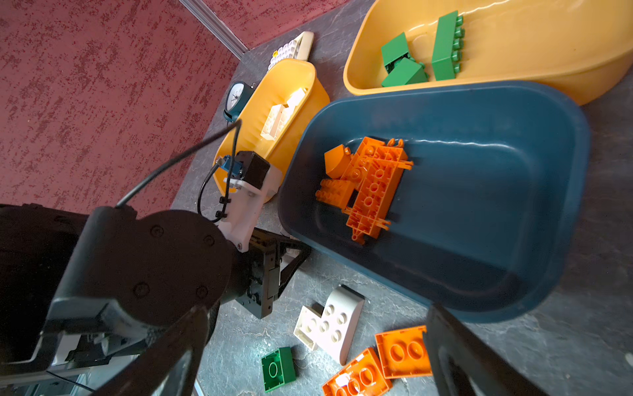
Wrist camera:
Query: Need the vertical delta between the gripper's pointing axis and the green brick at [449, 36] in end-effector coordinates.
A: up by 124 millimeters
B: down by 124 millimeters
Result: A
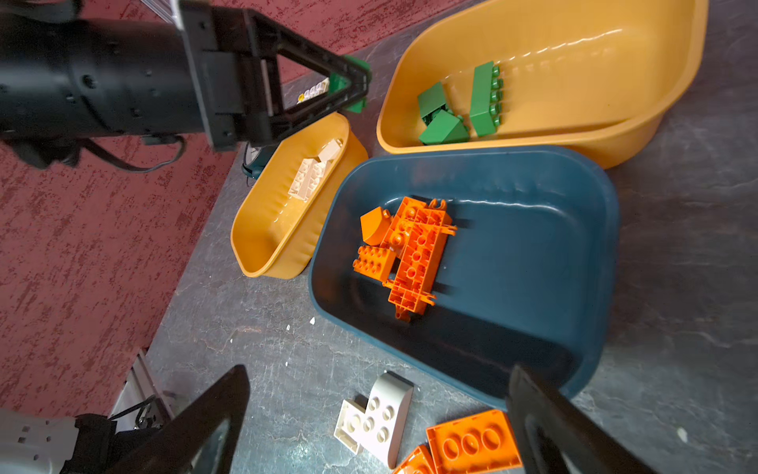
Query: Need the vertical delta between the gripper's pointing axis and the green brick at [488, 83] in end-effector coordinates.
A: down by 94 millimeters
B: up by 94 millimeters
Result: B
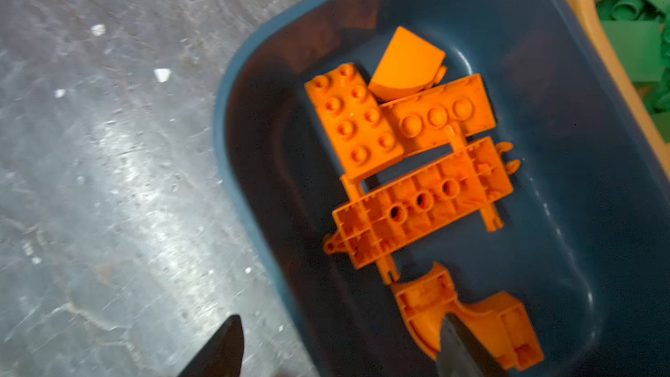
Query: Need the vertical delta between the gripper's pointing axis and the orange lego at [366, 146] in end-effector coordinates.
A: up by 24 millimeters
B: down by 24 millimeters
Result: A
